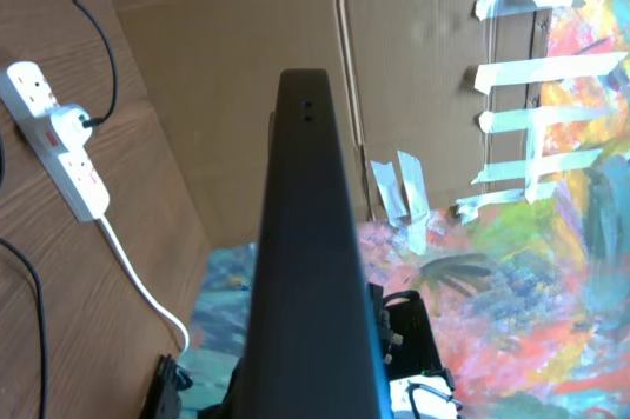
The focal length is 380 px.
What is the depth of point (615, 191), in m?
1.026
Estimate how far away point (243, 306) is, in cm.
119.5
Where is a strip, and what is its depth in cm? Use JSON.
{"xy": [588, 65], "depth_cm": 85.0}
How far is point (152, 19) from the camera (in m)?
0.770
